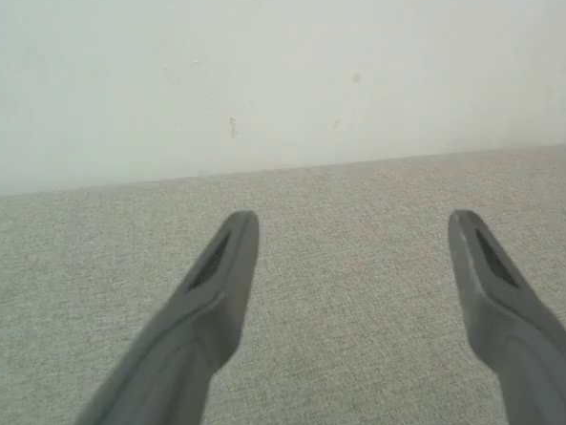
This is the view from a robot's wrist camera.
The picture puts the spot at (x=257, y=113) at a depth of 0.46 meters.
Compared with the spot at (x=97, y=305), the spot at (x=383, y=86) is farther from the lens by 0.21 meters.
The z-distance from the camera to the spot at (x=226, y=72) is 0.43 meters.
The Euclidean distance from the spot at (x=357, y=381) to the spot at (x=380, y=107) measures 0.34 meters.
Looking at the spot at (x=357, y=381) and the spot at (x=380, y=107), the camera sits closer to the spot at (x=357, y=381).
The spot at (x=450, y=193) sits 0.32 meters from the camera.
